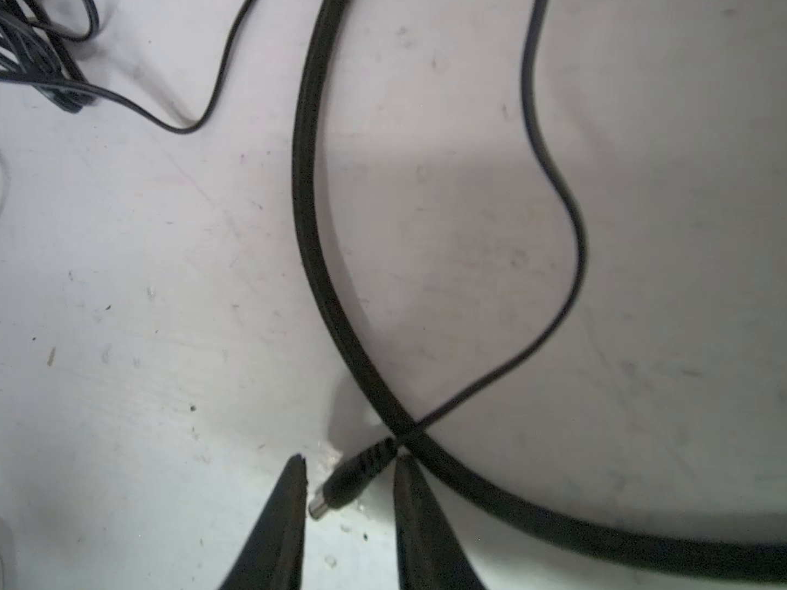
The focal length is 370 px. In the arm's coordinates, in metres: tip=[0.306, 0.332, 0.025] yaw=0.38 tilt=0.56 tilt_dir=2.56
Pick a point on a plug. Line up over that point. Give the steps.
Plug: at (348, 481)
Where the gripper would land: (356, 456)
Error right in the picture ≈ -0.002 m
Error up in the picture ≈ -0.006 m
Picture right, in the arm's axes = (cos(yaw), sin(yaw)) = (cos(0.38), sin(0.38)) = (0.929, 0.371)
Picture up, in the arm's axes = (-sin(yaw), cos(yaw)) = (-0.371, 0.929)
Move = error right × picture right + error up × picture up = -0.002 × (0.929, 0.371) + (-0.006) × (-0.371, 0.929) = (0.000, -0.006) m
Target = tip + move = (0.306, 0.332) + (0.000, -0.006) = (0.306, 0.326) m
Length of the move = √(0.000² + (-0.006)²) = 0.006 m
Lined up before the move (within 0.02 m)? 0.006 < 0.02, so yes
